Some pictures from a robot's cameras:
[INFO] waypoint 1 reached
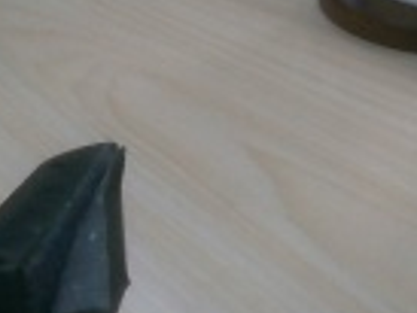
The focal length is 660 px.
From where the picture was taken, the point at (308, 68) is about 26 centimetres away.
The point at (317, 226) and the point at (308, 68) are 9 centimetres apart.
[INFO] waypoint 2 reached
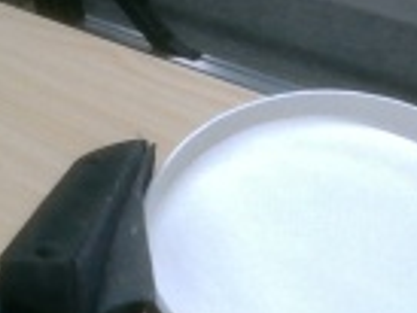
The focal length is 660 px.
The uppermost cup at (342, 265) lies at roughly 8 centimetres from the camera.
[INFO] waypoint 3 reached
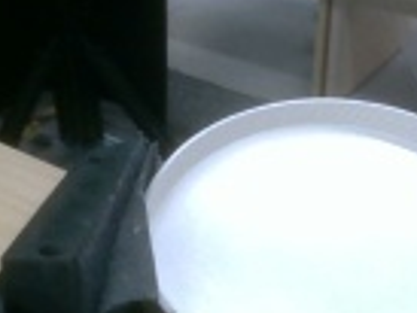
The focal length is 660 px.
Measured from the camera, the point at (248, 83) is 201 centimetres away.
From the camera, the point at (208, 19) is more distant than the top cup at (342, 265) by 235 centimetres.
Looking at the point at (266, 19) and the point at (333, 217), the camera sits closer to the point at (333, 217).
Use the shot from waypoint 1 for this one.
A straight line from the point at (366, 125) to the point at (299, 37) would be 7 centimetres long.
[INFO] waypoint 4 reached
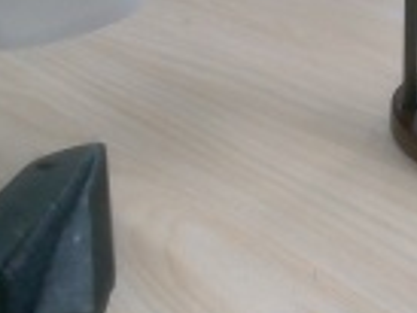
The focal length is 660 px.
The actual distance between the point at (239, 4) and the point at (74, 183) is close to 39 centimetres.
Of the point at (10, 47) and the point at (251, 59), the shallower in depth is the point at (10, 47).
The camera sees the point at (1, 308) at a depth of 7 centimetres.
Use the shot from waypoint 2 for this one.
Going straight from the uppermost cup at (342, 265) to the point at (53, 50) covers 35 centimetres.
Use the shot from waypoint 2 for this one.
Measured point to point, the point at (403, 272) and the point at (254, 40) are 155 centimetres apart.
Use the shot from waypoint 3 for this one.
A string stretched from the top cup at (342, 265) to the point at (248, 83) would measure 194 centimetres.
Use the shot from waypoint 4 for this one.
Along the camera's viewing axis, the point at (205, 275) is 22 centimetres out.
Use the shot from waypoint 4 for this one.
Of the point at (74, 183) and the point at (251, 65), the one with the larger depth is the point at (251, 65).
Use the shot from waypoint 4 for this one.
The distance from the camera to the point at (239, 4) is 46 centimetres.
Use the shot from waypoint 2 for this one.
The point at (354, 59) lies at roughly 154 centimetres from the camera.
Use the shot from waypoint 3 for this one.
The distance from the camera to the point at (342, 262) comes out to 8 centimetres.
